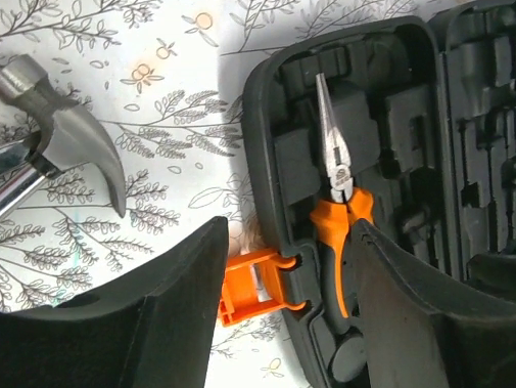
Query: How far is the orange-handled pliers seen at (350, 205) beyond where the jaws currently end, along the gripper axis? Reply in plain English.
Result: Along where the gripper points, the separation between its tips and the orange-handled pliers seen at (350, 205) is 2.1 inches.
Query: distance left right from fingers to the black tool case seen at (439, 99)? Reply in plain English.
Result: The left/right gap between the gripper fingers and the black tool case seen at (439, 99) measures 3.9 inches right.
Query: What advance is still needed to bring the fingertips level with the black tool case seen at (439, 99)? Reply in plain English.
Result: The fingertips would come level with the black tool case seen at (439, 99) after a forward move of 5.0 inches.
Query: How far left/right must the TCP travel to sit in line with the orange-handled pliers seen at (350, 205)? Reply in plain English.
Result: Measured sideways from the fingers, the position of the orange-handled pliers seen at (350, 205) is 1.4 inches right.
